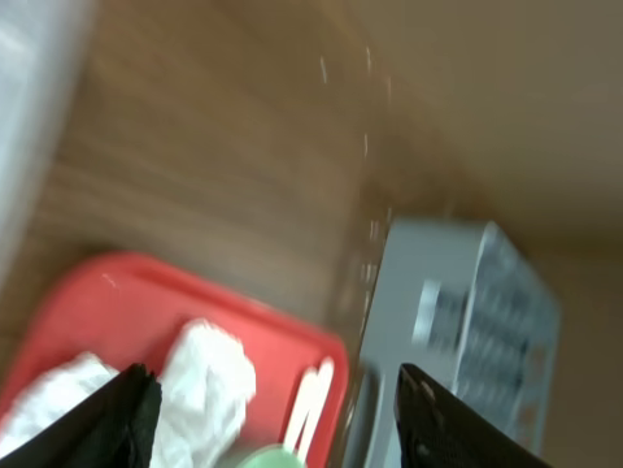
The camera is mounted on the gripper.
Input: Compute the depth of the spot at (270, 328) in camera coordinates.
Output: Around 34.4cm.
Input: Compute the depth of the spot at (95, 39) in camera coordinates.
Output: Around 22.1cm.
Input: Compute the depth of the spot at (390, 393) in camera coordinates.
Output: Around 43.2cm.
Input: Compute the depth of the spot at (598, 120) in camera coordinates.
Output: Around 47.3cm.
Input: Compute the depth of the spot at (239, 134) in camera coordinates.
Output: Around 30.7cm.
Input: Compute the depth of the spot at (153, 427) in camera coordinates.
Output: Around 9.0cm.
